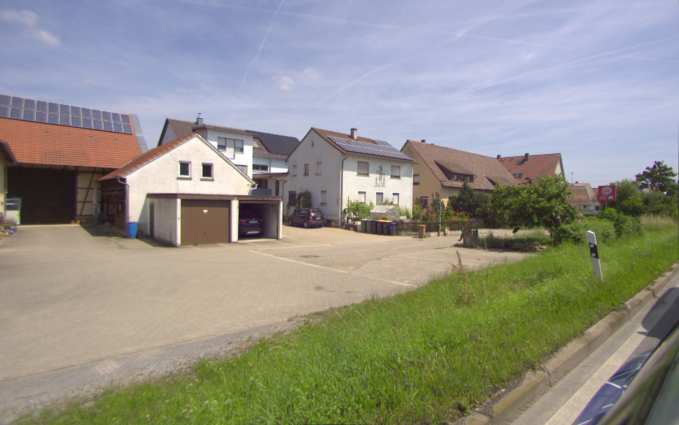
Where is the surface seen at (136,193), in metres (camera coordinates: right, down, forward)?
(-11.93, -0.88, 21.10)

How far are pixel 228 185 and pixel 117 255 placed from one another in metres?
11.1

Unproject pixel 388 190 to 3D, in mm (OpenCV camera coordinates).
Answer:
(5433, -1749, 35869)

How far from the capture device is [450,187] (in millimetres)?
43249

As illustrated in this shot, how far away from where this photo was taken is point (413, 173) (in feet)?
149

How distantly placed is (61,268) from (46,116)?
88.8 ft

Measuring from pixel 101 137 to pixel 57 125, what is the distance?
329 centimetres

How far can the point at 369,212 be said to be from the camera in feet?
107

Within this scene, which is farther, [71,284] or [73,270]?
[73,270]

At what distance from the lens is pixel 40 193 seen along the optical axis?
27574 millimetres

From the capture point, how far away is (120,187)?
22052 mm

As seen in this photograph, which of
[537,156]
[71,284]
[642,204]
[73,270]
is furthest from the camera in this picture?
[537,156]

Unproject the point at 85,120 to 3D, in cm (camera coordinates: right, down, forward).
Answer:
(-2301, -774, 3232)

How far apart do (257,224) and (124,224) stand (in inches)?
318

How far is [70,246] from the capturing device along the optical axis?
16725mm

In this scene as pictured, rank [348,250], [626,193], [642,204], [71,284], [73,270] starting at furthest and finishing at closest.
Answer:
[626,193], [642,204], [348,250], [73,270], [71,284]

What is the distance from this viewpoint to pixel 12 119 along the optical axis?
94.0 ft

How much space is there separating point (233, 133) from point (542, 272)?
111 ft

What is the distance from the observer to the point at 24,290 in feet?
26.2

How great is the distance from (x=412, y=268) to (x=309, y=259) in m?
4.21

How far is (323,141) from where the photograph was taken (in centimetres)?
3352

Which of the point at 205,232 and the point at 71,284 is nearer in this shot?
the point at 71,284

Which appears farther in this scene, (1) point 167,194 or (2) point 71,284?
(1) point 167,194
